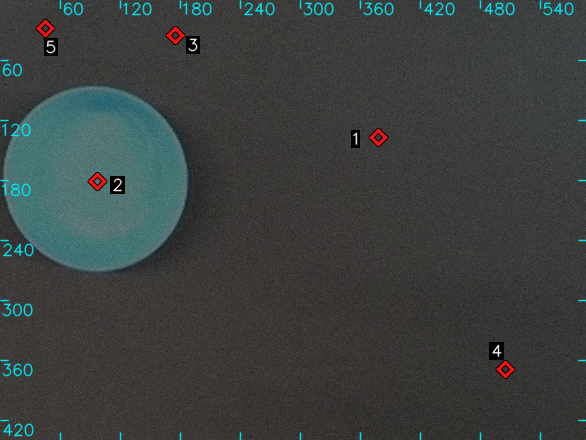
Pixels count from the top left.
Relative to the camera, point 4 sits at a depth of 0.615 metres.
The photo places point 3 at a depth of 0.530 metres.
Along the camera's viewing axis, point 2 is 0.536 metres out.
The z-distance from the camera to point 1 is 0.566 metres.
